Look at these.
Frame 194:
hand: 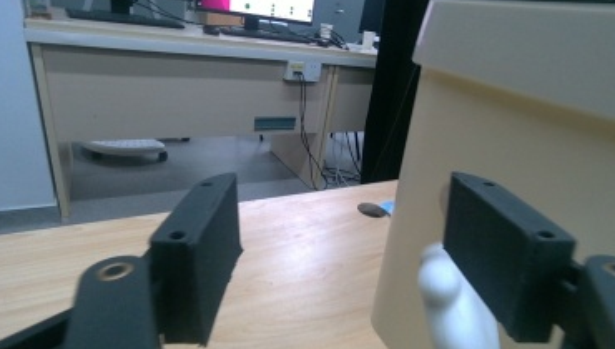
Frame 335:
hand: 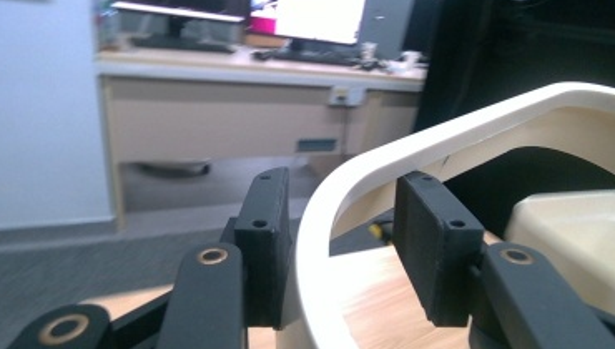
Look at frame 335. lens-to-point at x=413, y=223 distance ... 9.1 centimeters
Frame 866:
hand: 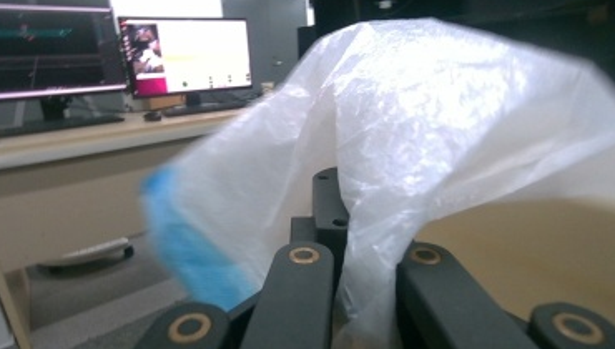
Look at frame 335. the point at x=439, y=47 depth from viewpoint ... 141.1 centimeters
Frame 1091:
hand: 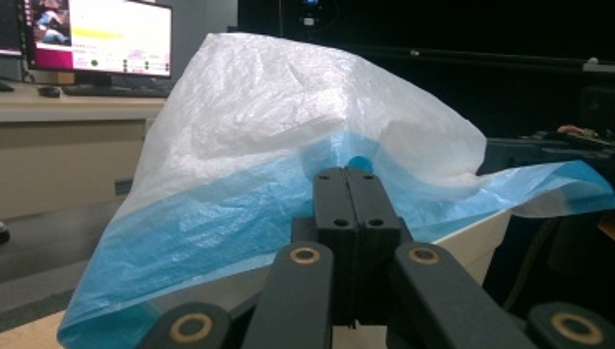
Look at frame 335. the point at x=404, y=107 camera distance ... 181.1 centimeters
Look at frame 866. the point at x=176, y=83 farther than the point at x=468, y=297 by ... 163.9 centimeters
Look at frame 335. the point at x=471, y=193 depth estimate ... 164.5 centimeters
